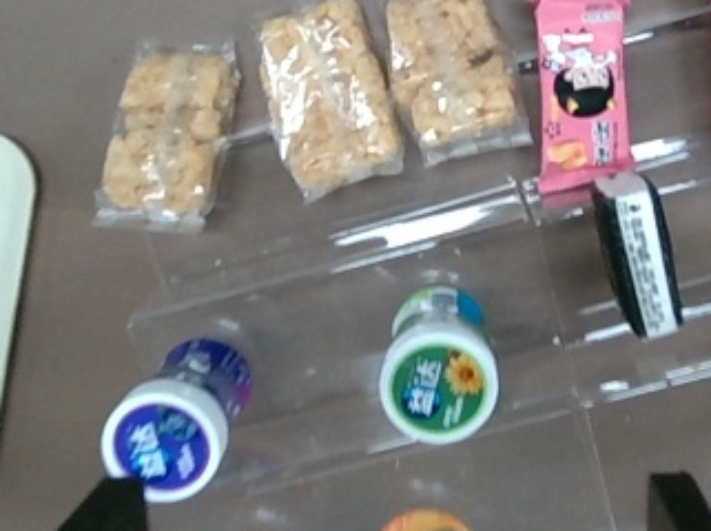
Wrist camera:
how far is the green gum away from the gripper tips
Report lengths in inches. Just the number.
9.7
